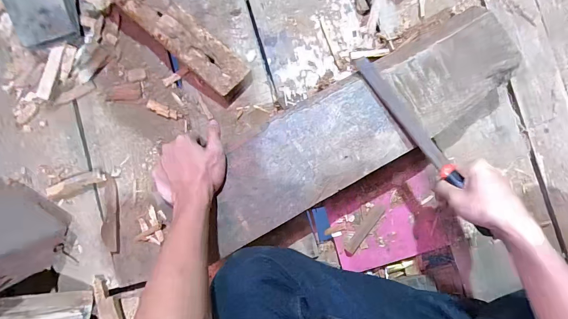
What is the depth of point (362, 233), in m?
0.516
